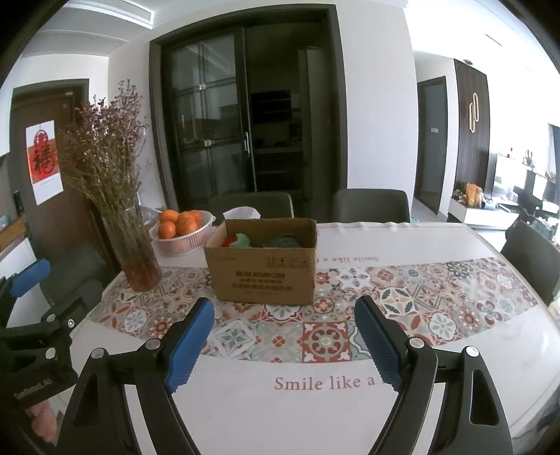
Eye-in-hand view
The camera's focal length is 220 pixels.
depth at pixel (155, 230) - 737 mm
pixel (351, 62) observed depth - 1103 mm
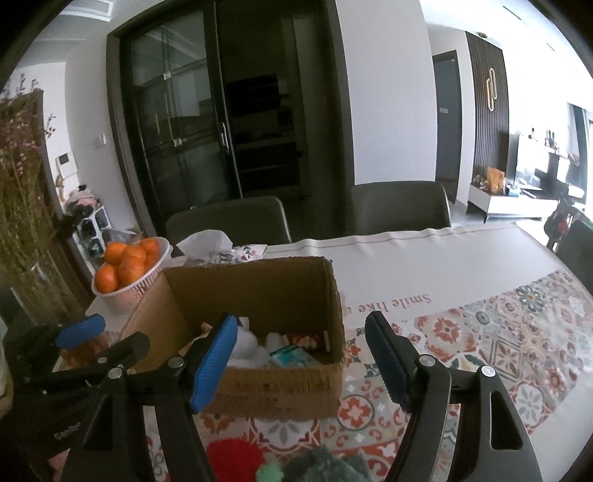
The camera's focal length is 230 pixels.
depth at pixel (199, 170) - 1369 mm
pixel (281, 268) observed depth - 281 mm
